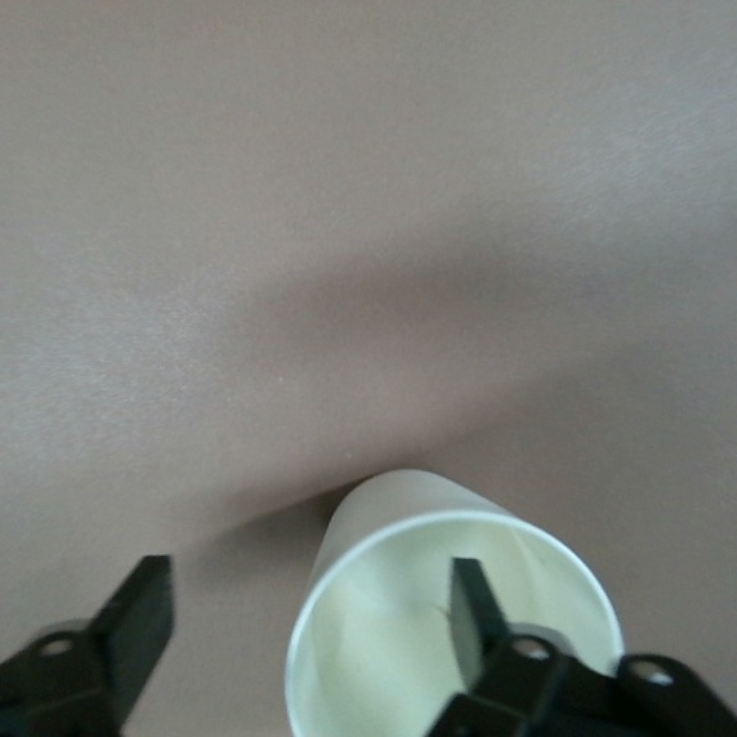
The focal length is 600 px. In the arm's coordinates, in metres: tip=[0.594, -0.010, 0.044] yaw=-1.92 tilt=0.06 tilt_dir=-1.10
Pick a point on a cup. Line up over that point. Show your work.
Cup: at (370, 671)
Going straight down, the gripper lands at: (309, 600)
Error right in the image ~ 0.018 m
Error up in the image ~ -0.031 m
Image right, in the arm's axes = (cos(yaw), sin(yaw)) = (cos(-1.92), sin(-1.92)) = (-0.342, -0.940)
Image up, in the arm's axes = (-sin(yaw), cos(yaw)) = (0.940, -0.342)
Move = error right * image right + error up * image up = 0.018 * (-0.342, -0.940) + (-0.031) * (0.940, -0.342) = (-0.035, -0.006) m
Goal = tip + move = (0.594, -0.010) + (-0.035, -0.006) = (0.559, -0.016) m
Length of the move = sqrt((-0.035)**2 + (-0.006)**2) = 0.036 m
Lined up before the move (within 0.02 m)? 0.036 >= 0.02, so no
